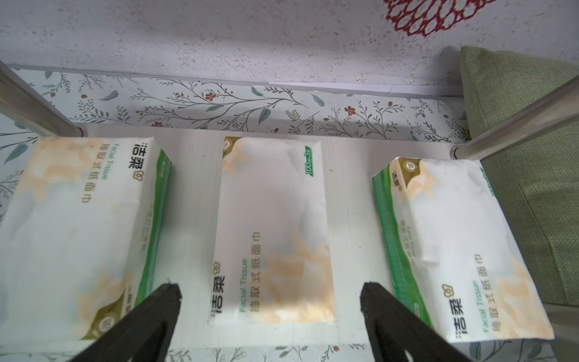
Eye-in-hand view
> Relative to the gripper in the camera image, which side does the pillow-end pack at 454,245 leave unoccupied, right or left?
A) right B) left
B
> After a pan to centre the far-end pack at 78,220 that goes twice as far as needed, on which side of centre does the far-end pack at 78,220 end up, right or left?
A) right B) left
A
> If someone crossed the pillow-end pack at 454,245 over to the gripper's opposite side, would it move right or left as seen by the camera?
A) right B) left
B
> If the gripper moves right in the camera's view, relative to the far-end pack at 78,220 is it heading toward it or away from it?
A) toward it B) away from it
B
